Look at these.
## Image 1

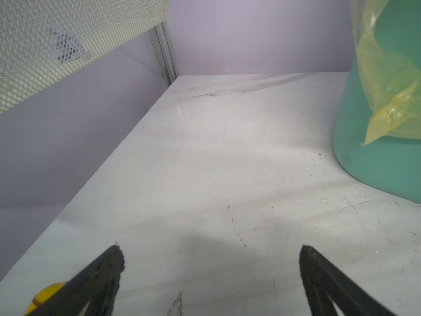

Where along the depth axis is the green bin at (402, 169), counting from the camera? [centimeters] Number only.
14.4
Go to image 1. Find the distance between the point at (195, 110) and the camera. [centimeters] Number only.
33.4
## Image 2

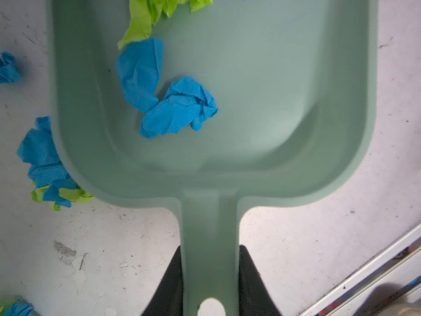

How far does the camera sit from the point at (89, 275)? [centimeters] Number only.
15.1
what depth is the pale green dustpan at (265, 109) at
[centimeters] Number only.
10.2
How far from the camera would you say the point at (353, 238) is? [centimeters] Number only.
12.9
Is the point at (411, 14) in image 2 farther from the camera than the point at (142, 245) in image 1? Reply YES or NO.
NO
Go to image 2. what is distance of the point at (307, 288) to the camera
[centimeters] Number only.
14.4
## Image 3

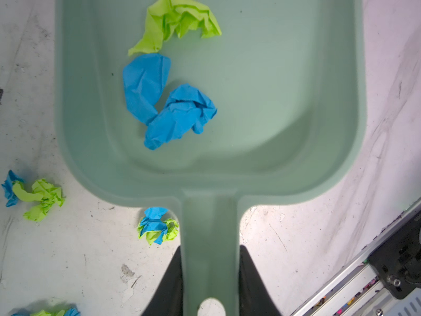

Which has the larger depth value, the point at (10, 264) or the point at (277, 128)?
point at (10, 264)
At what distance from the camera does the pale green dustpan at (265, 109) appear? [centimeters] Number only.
10.4
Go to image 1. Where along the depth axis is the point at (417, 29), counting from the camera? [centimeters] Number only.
8.9
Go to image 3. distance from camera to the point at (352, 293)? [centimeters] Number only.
25.1
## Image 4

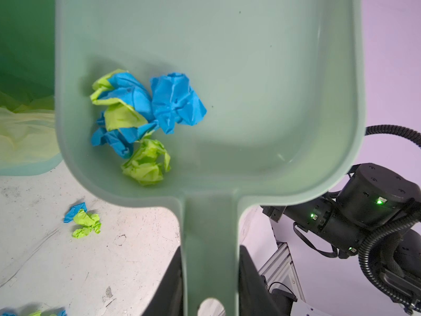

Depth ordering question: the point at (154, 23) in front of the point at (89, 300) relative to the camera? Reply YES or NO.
YES
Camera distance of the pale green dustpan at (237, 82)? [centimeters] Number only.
10.5
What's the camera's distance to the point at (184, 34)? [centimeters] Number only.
10.2
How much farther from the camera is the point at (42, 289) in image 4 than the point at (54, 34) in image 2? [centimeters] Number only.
21.1
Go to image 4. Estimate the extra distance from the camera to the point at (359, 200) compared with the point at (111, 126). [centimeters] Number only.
12.5
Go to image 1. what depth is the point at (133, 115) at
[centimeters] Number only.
38.4
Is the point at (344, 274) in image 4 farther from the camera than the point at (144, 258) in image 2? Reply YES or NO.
YES
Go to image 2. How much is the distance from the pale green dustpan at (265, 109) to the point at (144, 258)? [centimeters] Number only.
13.7
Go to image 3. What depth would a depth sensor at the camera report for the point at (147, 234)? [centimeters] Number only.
20.5
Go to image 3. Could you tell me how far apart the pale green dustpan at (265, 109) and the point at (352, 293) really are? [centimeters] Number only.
30.4
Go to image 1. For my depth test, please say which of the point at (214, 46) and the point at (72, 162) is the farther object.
point at (214, 46)
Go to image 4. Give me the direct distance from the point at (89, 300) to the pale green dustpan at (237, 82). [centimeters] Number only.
42.0
